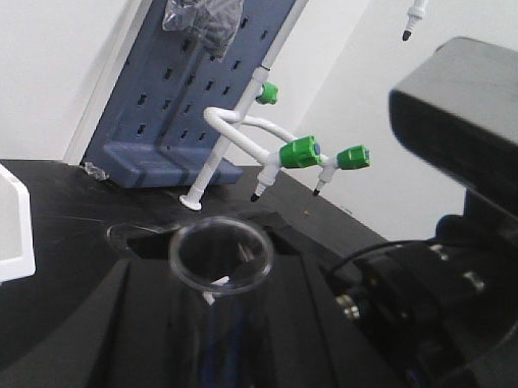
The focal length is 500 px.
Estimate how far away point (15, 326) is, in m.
0.456
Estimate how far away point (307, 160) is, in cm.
67.8
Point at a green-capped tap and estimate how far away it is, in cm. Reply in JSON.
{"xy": [300, 153], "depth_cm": 67.1}
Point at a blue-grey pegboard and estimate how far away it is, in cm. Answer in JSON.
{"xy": [152, 140], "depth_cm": 93.8}
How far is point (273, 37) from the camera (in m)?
1.065
